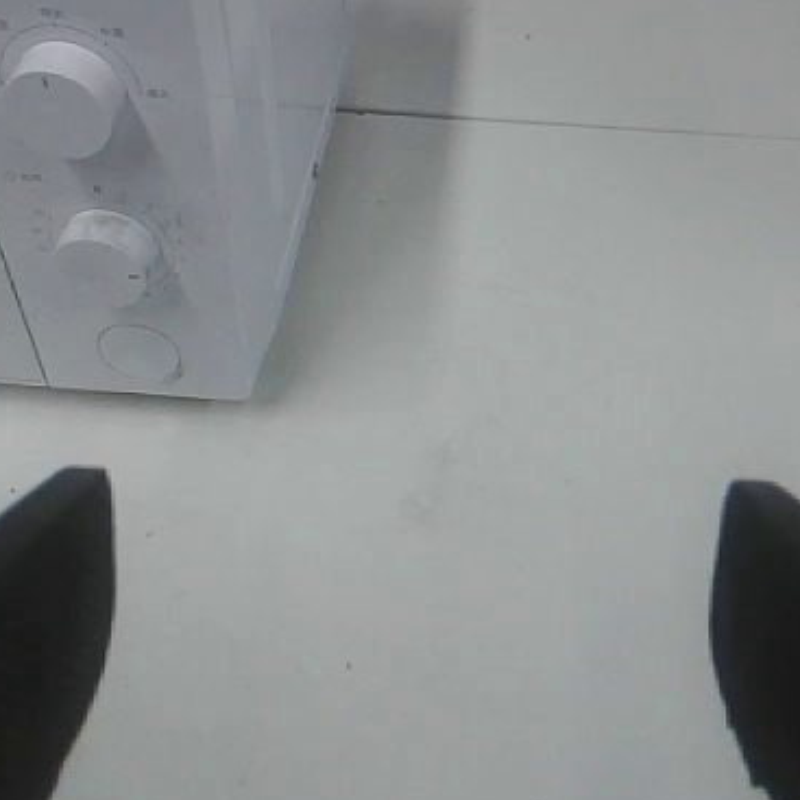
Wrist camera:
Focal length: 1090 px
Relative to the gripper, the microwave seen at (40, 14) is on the left.
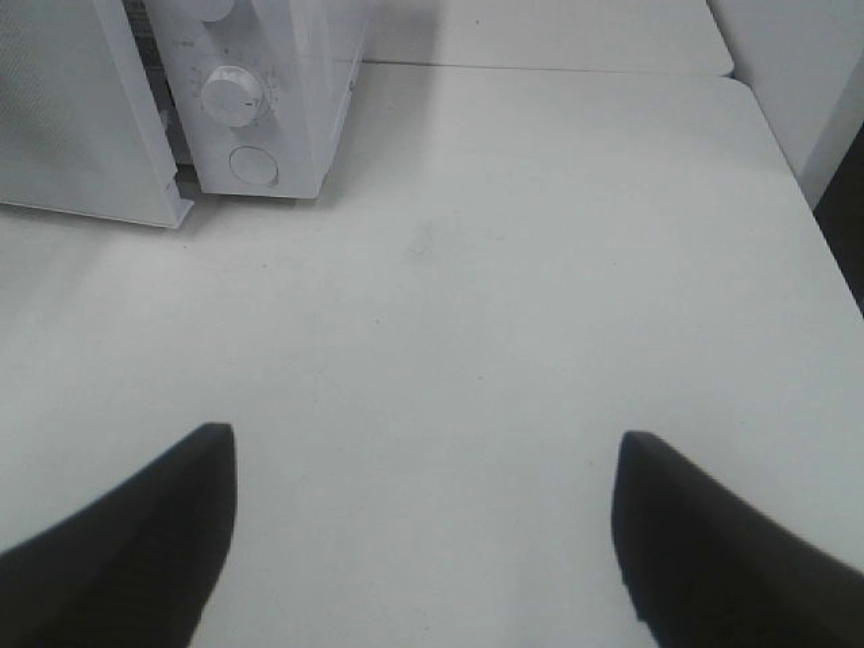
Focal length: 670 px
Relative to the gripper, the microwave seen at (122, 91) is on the left.
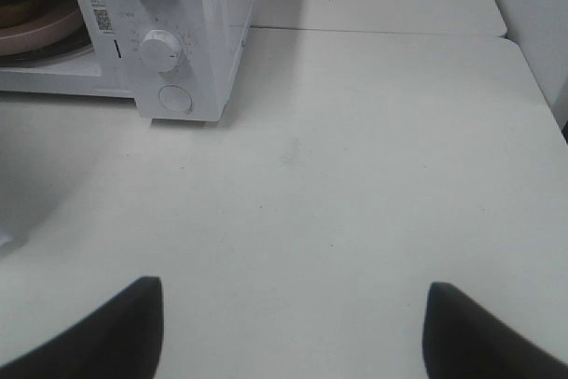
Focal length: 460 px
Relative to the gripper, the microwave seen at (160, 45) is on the left.
